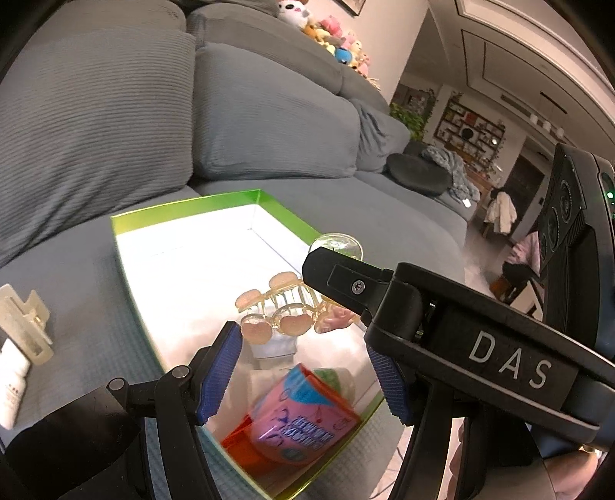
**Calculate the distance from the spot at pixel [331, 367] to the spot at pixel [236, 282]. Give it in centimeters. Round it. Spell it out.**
fourteen centimetres

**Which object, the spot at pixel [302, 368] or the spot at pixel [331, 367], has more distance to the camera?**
the spot at pixel [331, 367]

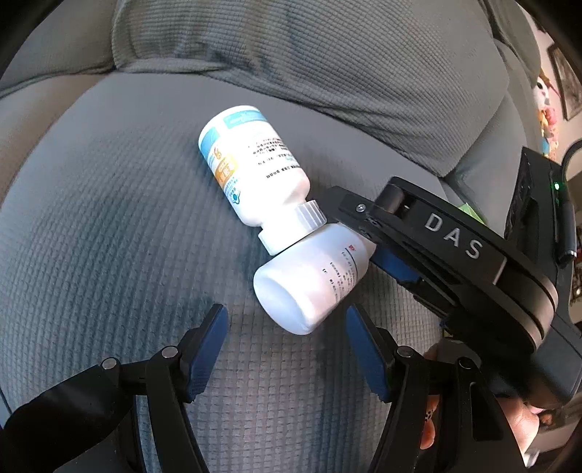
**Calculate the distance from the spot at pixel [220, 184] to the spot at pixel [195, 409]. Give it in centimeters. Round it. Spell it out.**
fourteen centimetres

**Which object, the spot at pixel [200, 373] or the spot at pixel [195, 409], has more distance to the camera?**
the spot at pixel [195, 409]

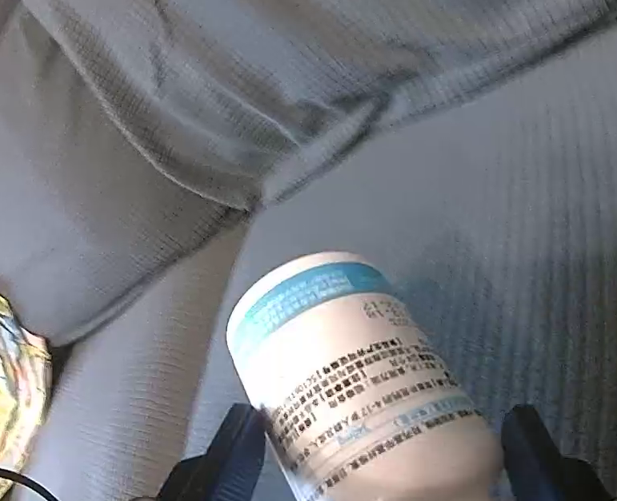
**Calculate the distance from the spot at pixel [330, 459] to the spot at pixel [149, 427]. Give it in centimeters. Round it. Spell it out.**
thirty-three centimetres

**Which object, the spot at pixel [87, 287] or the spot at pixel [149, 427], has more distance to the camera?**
the spot at pixel [87, 287]

